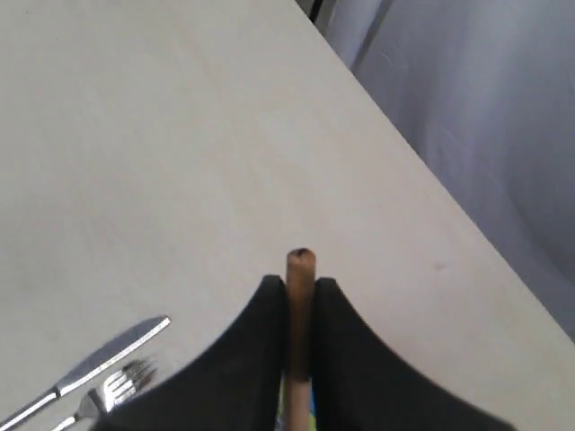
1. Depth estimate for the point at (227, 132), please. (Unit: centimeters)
49.8
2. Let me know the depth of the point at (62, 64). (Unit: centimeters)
49.9
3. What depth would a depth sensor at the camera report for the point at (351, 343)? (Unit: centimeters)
8.2
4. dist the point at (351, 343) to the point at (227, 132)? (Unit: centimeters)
43.5
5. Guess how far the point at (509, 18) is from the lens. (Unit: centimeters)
58.7
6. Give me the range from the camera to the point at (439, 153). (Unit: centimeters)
79.9
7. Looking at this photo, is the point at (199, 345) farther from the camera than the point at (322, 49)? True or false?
False.
